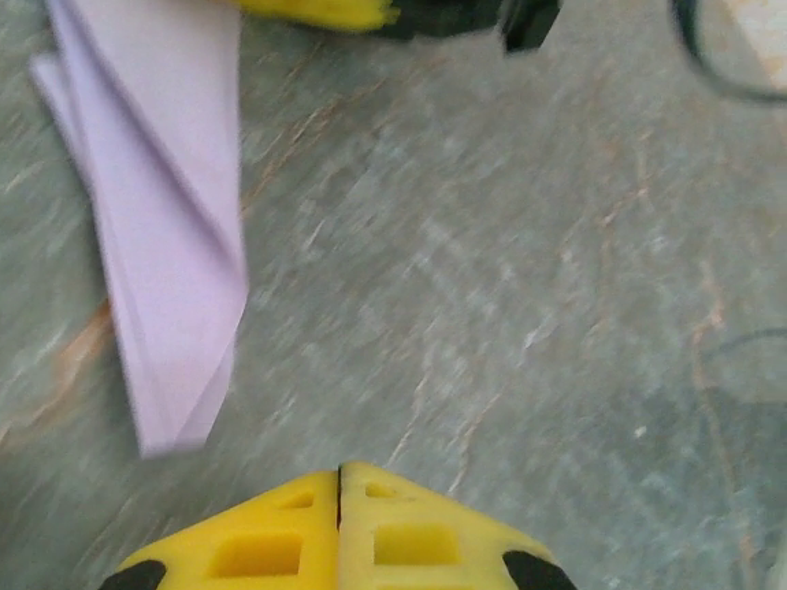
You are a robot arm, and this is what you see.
### How close are the fingertips to the paper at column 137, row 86, distance-wise?
[A] 3.7 inches
[B] 16.0 inches
[C] 7.7 inches
A

